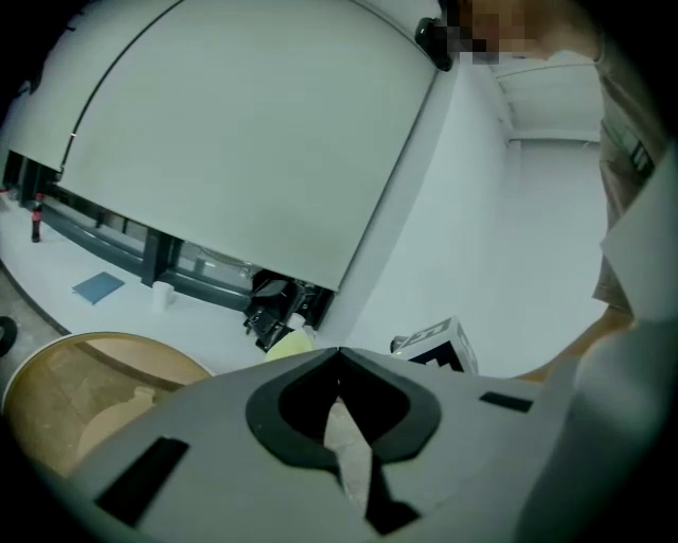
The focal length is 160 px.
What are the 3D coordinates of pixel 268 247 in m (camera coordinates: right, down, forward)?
(-0.286, -0.096, 0.624)

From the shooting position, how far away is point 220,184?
1.560 ft

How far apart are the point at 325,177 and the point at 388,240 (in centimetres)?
38.8

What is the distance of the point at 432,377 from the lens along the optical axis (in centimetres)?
6.4

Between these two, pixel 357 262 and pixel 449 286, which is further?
pixel 357 262

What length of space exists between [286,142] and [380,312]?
795mm

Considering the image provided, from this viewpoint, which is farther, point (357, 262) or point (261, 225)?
point (357, 262)

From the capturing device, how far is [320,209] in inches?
26.26

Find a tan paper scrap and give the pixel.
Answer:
(349, 451)

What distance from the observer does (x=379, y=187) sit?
755mm

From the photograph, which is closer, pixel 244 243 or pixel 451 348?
pixel 451 348

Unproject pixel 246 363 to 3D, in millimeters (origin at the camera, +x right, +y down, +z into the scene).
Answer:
(-363, 364, 530)

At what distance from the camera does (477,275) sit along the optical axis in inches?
21.01

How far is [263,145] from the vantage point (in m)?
0.490

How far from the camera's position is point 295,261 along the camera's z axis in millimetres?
688

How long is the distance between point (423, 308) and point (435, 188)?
0.521m

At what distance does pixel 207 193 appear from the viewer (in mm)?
464

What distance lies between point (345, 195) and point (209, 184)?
568mm
